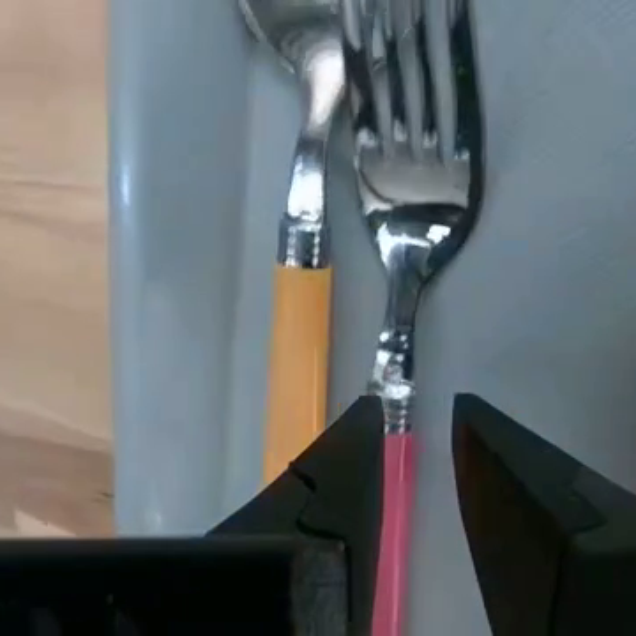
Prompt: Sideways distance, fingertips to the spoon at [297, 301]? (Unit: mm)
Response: I'd say 26 mm left.

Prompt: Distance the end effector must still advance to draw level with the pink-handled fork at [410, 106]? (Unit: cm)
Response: 1.7 cm ahead.

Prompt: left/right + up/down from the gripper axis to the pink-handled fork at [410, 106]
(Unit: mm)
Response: Go 3 mm left and 55 mm up.

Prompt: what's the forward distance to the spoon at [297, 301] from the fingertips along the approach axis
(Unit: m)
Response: It's 0.019 m.

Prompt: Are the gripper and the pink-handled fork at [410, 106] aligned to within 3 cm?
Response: No.

